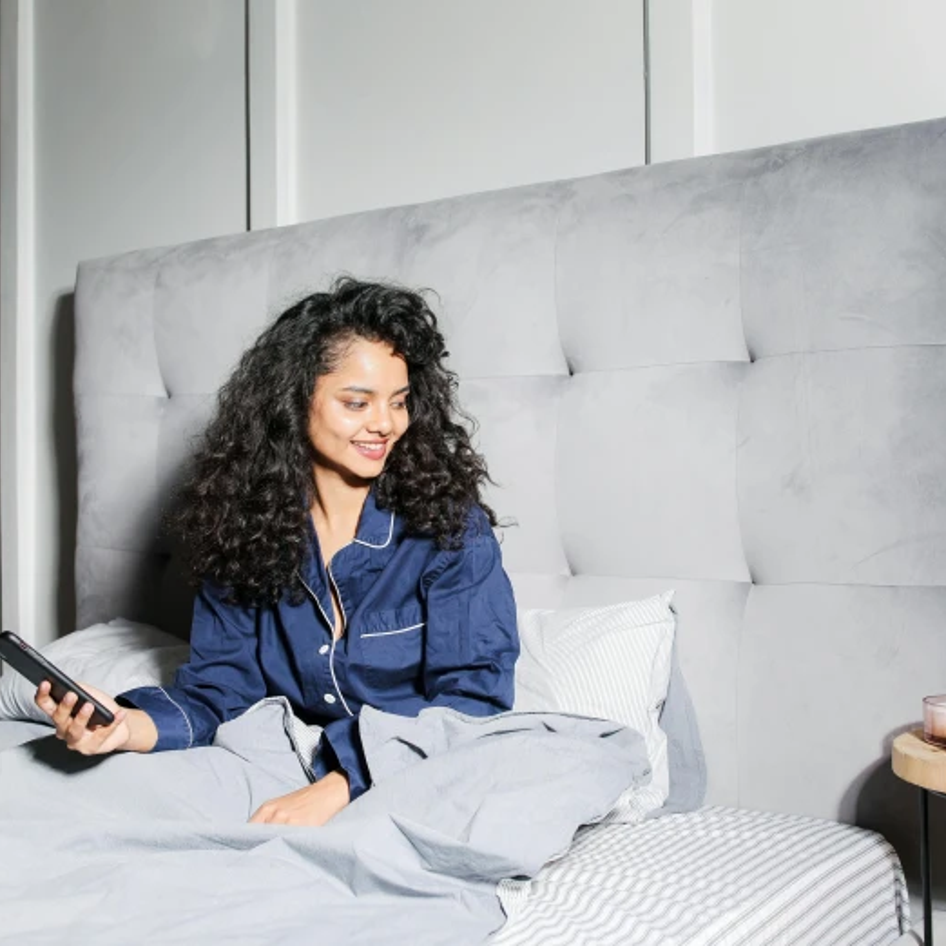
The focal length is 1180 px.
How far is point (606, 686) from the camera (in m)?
1.61
